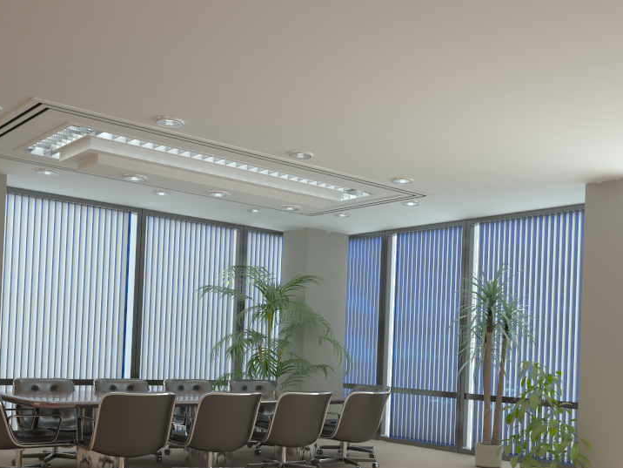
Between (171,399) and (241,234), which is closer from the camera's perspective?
(171,399)

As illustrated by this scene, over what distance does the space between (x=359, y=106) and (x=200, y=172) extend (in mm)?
2384

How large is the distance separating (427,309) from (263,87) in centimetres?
576

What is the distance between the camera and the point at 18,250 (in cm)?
942

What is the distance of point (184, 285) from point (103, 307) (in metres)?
1.21

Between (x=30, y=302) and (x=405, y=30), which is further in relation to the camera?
(x=30, y=302)

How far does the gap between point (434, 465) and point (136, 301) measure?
4.45 metres

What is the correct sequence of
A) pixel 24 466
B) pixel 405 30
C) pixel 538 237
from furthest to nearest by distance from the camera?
1. pixel 538 237
2. pixel 24 466
3. pixel 405 30

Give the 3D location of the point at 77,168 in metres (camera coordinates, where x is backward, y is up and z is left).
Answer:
(-7.48, 0.60, 2.20)

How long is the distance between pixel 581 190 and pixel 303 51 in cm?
442

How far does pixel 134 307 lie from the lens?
33.3 feet

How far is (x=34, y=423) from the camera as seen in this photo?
286 inches

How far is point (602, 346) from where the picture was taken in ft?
24.2

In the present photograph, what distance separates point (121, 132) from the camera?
6.80 metres

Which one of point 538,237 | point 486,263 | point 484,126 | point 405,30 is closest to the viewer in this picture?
point 405,30

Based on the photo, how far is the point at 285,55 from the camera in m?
4.90

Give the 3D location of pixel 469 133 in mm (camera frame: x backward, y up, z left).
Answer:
(-6315, 798, -1276)

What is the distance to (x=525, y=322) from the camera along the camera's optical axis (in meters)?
9.30

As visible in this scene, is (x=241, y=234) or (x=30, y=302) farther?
(x=241, y=234)

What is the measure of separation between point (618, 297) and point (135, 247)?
239 inches

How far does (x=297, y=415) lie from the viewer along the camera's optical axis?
23.4 ft

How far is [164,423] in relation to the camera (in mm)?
6360

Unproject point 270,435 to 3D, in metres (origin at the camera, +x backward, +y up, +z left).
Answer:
(-7.15, -1.91, 0.40)
